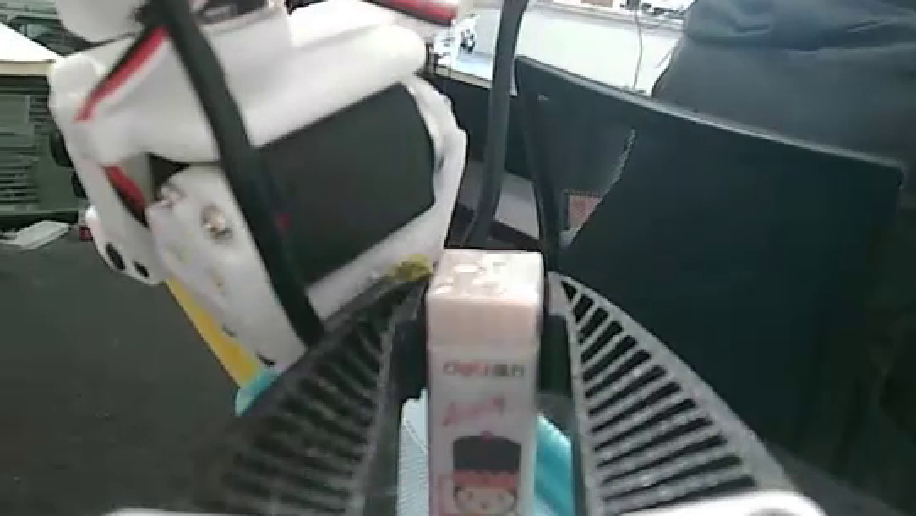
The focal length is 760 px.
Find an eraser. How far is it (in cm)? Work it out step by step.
Location: (484, 435)
Edges: (428, 412), (536, 416)
Span in pixels = √((536 - 428)² + (416 - 412)²) = 108 px
Real span ≈ 1.8 cm
Distance from the camera = focal length × real span / span in pixels = 760 × 1.8 / 108 = 12.7 cm
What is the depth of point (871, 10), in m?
0.833
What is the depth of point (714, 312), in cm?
74.7
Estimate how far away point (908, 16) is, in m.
0.816
